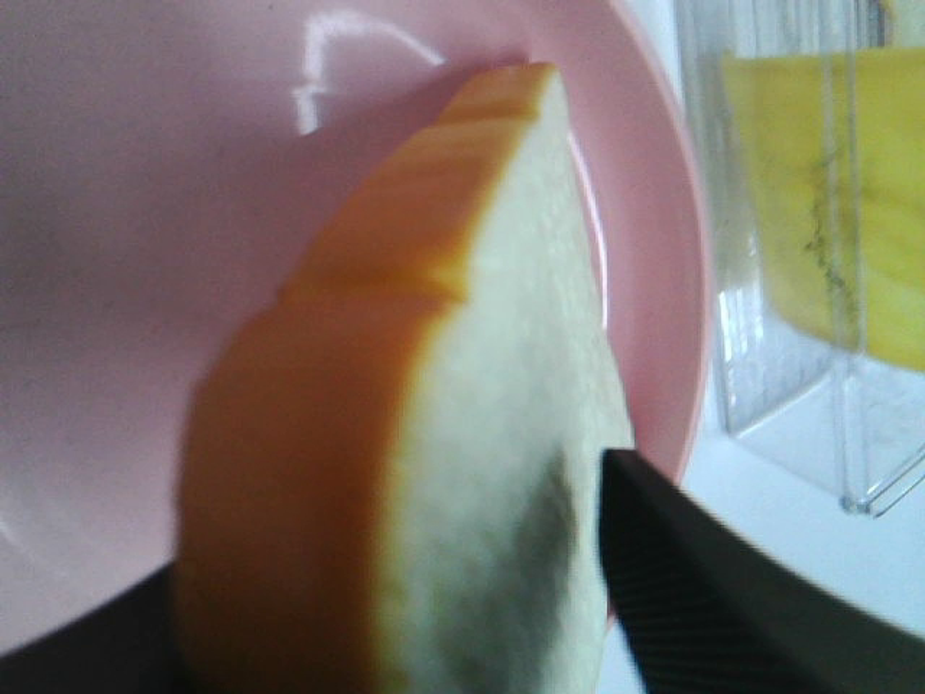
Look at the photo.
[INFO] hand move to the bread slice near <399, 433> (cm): left: 0.6, then up: 4.3, then back: 5.1
